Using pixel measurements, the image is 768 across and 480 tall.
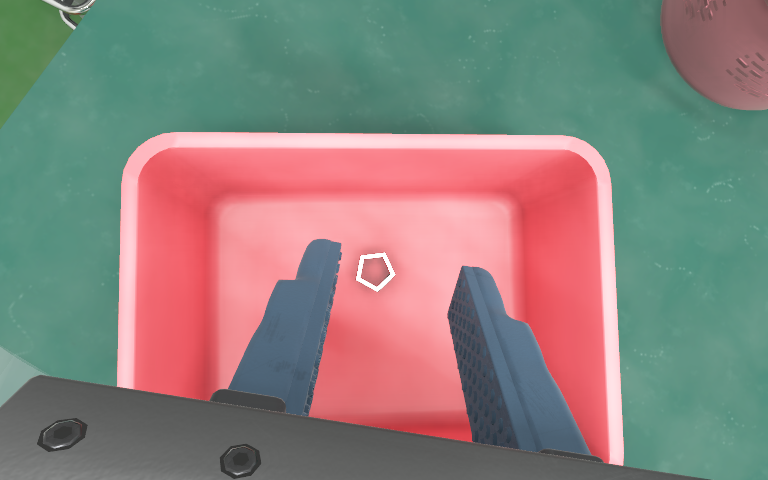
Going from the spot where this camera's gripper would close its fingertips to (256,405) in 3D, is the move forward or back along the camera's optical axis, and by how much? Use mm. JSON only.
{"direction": "back", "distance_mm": 77}

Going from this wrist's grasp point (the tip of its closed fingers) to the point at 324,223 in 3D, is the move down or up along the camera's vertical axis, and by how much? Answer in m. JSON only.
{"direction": "up", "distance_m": 0.022}

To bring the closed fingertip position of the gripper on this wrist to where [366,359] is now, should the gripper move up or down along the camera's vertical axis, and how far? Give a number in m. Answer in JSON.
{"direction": "down", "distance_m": 0.052}

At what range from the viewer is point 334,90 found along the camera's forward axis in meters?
0.258

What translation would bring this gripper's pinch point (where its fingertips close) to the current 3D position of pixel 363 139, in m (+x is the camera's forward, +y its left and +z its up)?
(0.028, 0.012, 0.053)

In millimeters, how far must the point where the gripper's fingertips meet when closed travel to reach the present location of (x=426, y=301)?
104

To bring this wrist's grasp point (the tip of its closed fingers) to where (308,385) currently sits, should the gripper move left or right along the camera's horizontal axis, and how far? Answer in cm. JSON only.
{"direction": "left", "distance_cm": 1.8}

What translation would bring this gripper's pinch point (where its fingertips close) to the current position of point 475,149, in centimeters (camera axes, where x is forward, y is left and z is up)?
(3.2, -3.3, 5.0)

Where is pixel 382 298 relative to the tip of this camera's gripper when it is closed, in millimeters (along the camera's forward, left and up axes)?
(98, 5, -19)

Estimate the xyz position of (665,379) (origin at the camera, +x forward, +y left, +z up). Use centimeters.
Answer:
(26.3, -16.2, -8.0)

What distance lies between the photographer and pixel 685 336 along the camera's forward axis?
0.265 meters

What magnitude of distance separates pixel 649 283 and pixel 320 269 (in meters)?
0.222

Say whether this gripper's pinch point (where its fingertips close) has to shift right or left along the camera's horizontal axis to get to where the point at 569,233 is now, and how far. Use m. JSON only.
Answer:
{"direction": "right", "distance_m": 0.080}

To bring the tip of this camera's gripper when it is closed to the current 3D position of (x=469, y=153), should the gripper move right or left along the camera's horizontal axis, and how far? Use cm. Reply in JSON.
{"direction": "right", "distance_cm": 3.1}

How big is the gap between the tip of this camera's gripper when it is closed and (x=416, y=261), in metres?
0.102

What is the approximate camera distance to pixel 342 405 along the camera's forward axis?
245mm

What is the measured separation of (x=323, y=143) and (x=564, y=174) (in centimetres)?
10.8

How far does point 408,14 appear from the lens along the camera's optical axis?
0.264 meters

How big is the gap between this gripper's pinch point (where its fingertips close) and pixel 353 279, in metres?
0.100

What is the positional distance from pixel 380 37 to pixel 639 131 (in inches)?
6.41
